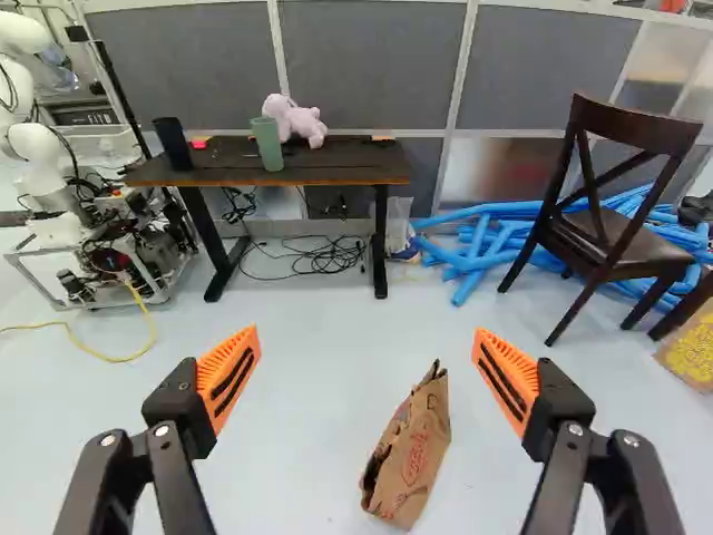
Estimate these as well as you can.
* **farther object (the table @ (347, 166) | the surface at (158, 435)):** the table @ (347, 166)
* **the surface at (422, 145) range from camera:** 151.5 centimeters
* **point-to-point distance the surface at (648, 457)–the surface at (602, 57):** 199.0 centimeters
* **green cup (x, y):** (269, 145)
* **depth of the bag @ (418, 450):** 70.9 centimeters
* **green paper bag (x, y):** can't see any green paper bag
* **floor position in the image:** (294, 457)
